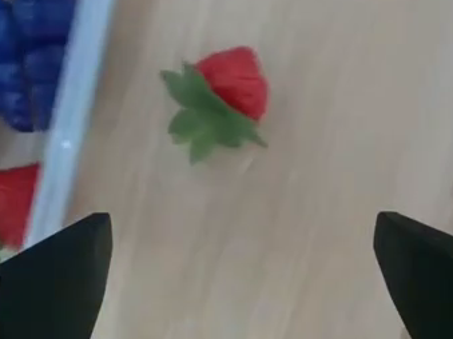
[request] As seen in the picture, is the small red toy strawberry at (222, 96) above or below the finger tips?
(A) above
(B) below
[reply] (A) above
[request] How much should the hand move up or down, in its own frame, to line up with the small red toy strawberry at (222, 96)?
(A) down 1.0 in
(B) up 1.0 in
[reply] (B) up 1.0 in
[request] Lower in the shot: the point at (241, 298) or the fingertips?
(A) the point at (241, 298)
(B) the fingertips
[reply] (A) the point at (241, 298)
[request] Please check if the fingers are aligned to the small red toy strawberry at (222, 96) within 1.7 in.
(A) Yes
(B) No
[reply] (A) Yes
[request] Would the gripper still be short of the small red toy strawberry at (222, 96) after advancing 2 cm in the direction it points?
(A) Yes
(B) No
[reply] (A) Yes
